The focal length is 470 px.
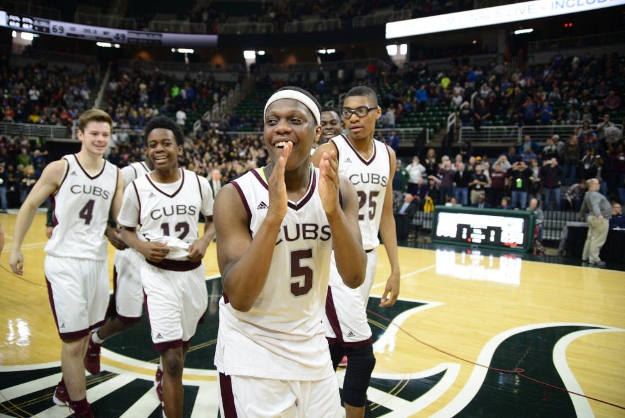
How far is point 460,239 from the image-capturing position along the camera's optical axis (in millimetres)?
12297

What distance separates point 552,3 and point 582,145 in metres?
8.12

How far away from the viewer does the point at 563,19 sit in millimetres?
21719

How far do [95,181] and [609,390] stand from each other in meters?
4.80

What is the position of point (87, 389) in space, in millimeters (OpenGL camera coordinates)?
(-1958, -1567, -4090)

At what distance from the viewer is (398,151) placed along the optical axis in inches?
760

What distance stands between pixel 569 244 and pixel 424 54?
18.5 m

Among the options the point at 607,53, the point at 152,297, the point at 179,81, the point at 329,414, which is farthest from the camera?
the point at 179,81

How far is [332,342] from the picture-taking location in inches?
134

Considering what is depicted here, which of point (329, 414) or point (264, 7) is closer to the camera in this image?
point (329, 414)

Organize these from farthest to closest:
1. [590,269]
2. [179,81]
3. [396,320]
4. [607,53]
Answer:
[179,81]
[607,53]
[590,269]
[396,320]

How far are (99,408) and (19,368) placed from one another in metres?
1.26

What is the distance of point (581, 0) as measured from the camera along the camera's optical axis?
18.2 meters

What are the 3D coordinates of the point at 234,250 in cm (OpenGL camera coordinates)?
(-32, -17, -192)

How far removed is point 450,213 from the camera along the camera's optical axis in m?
12.6

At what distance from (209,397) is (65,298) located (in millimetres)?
1386

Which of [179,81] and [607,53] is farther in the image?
[179,81]

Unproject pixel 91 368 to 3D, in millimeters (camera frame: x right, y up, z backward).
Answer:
(-2029, -1466, -4320)

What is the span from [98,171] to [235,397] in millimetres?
2650

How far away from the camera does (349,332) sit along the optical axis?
3311 millimetres

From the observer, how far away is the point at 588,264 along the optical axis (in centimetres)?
1044

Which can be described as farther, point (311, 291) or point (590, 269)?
point (590, 269)

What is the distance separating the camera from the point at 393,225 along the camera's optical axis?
3984 mm
